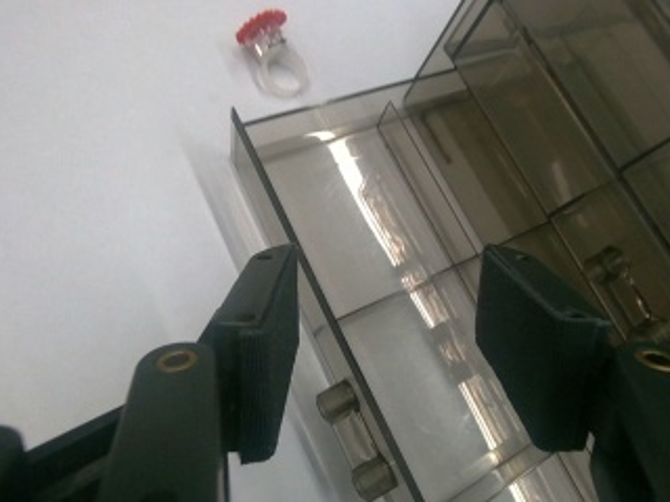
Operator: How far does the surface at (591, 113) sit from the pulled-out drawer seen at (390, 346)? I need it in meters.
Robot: 0.102
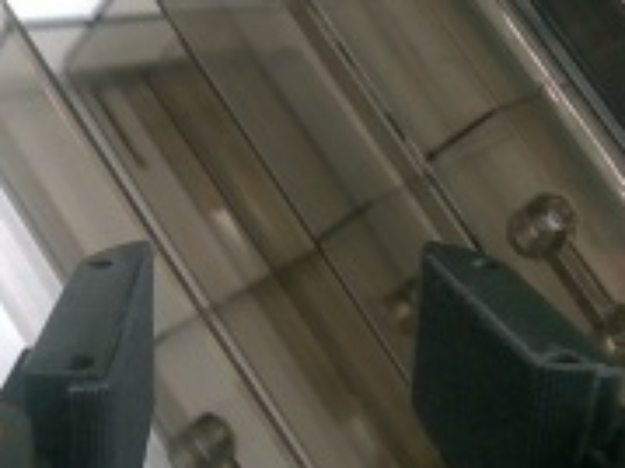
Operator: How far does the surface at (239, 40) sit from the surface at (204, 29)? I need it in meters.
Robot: 0.010
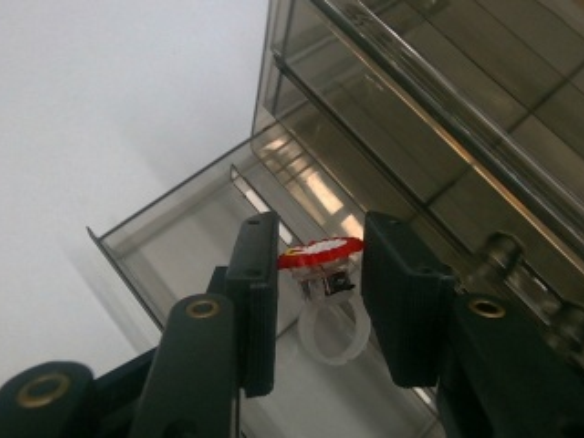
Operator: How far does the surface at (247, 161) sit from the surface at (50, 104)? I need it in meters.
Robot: 0.104
